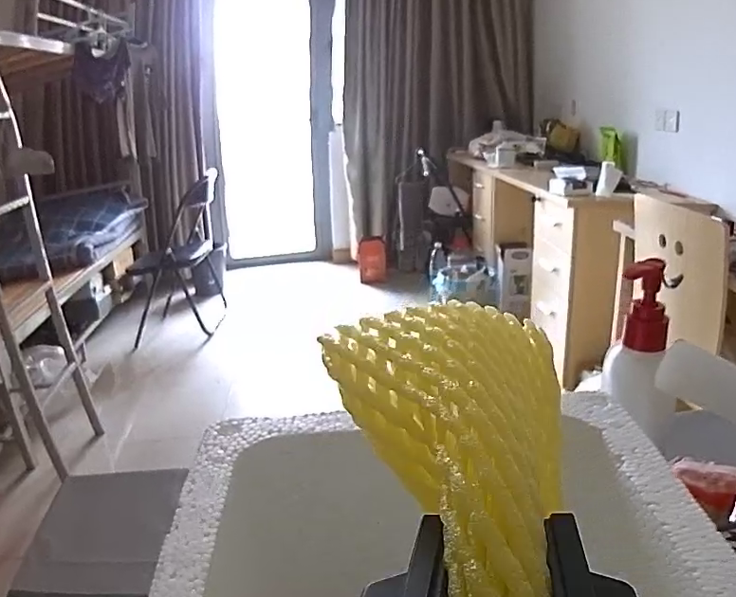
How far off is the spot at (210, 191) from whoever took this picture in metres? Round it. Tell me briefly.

The depth at the spot at (210, 191) is 2.9 m.

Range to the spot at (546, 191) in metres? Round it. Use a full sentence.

Measured from the camera, the spot at (546, 191) is 1.9 m away.

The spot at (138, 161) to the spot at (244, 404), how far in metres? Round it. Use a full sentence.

The spot at (138, 161) and the spot at (244, 404) sit about 2.0 m from each other.

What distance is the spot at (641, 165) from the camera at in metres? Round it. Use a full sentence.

The spot at (641, 165) lies at roughly 2.3 m from the camera.

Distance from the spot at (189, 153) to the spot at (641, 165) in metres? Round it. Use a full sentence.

The vector from the spot at (641, 165) to the spot at (189, 153) has a length of 2.6 m.

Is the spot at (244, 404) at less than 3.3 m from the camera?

yes

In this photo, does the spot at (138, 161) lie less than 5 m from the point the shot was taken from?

yes

